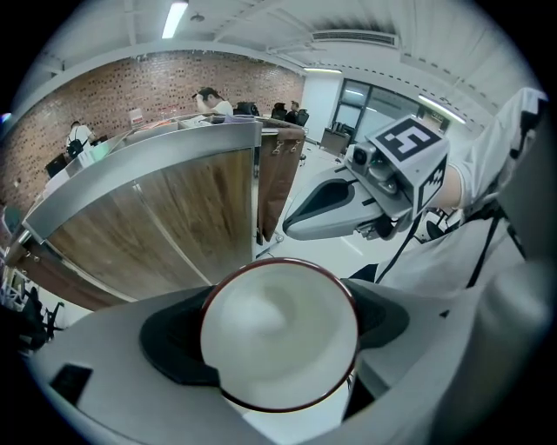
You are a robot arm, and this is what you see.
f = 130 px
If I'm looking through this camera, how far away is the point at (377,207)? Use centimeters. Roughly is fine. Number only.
11
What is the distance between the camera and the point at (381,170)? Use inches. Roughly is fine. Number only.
5
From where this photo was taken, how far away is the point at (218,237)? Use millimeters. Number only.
548
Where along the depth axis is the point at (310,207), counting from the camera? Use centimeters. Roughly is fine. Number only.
16
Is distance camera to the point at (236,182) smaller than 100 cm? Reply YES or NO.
YES
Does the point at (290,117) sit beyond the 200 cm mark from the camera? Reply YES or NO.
YES
